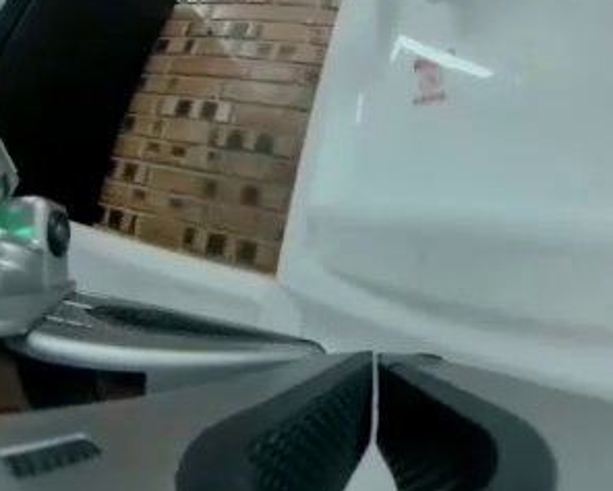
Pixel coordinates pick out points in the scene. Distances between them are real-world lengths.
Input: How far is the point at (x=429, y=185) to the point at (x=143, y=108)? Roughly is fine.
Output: 0.82 m.
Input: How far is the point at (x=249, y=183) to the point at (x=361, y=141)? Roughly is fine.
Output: 0.48 m.
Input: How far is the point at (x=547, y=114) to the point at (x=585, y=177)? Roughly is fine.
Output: 0.04 m.
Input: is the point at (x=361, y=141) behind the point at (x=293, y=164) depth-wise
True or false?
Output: False.
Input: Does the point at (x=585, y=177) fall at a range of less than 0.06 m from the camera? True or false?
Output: False.
